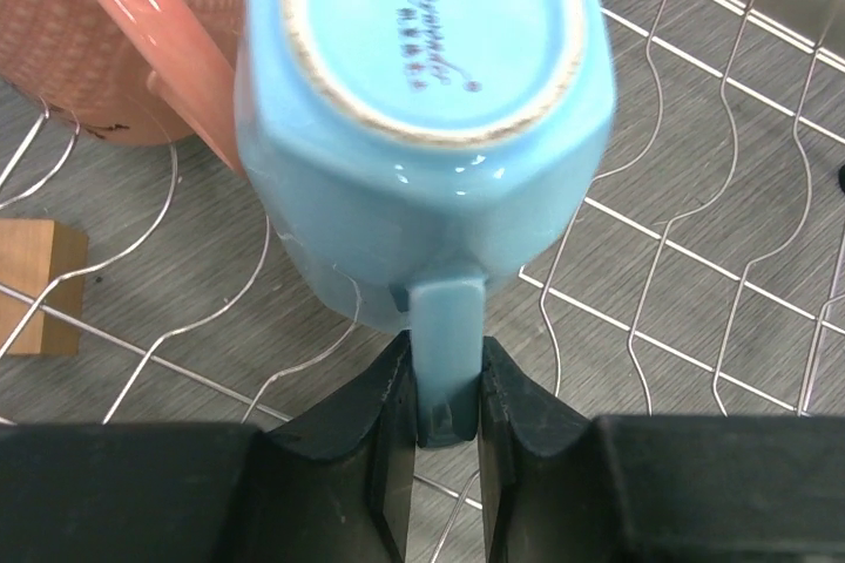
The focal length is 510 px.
Q1. Suppose you skip the pink mug located at <123, 61> except when it is nearer the camera than the light blue cup located at <424, 106>. Do you skip the pink mug located at <123, 61>?
A1. yes

Q2. Suppose a tracker confused the two and placed the wooden block located at <31, 249> at the light blue cup located at <424, 106>'s location. In the image, is its error toward the right or left?
A2. right

Q3. With x increasing to the right across the image, is the x-coordinate of the pink mug located at <123, 61> greater than that of the light blue cup located at <424, 106>?
A3. no

Q4. The wooden block located at <31, 249> lands on which side, right or left, if the image is flipped side-to-side?
A4. right

